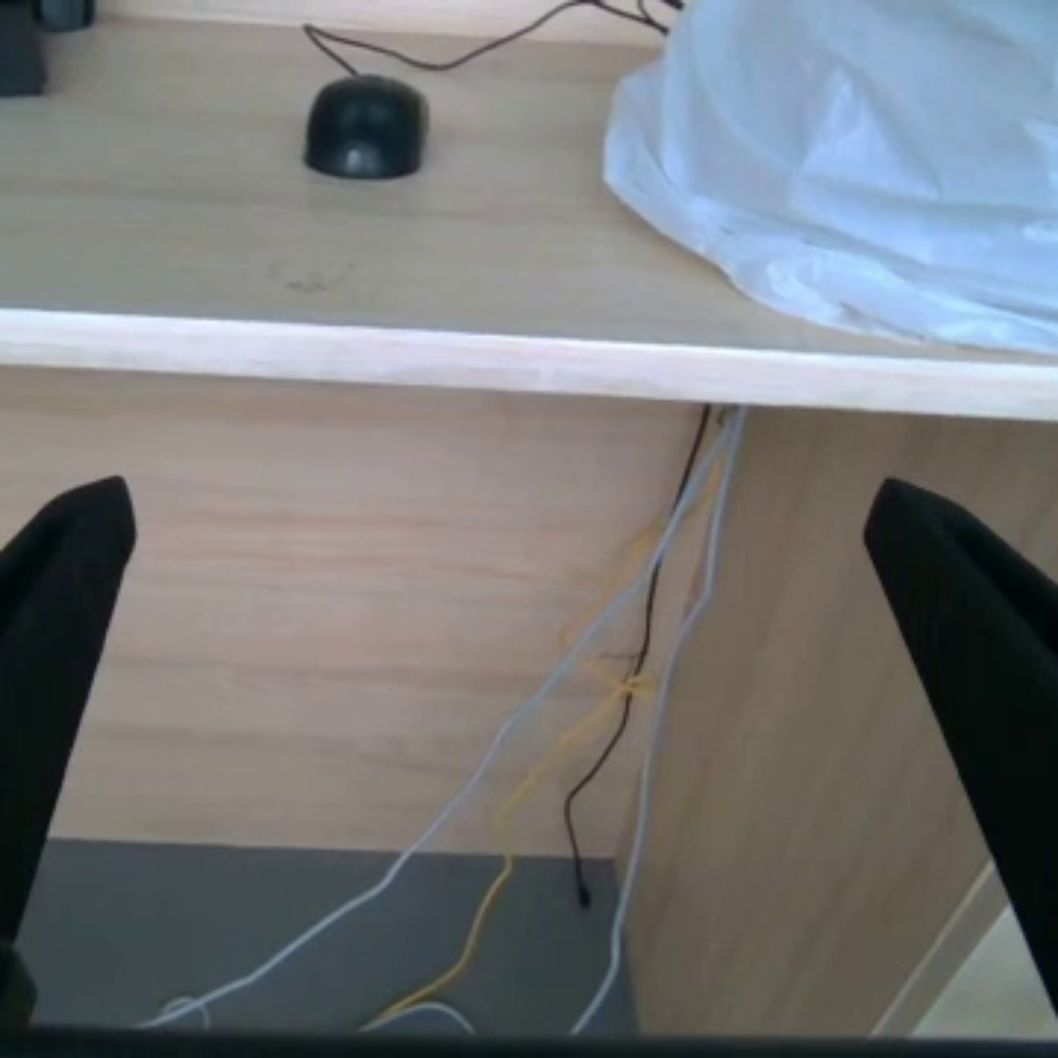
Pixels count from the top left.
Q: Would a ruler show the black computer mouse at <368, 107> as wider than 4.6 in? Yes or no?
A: No
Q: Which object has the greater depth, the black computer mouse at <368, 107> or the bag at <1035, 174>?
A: The black computer mouse
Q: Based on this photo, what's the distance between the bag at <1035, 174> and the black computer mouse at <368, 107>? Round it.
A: 0.26 m
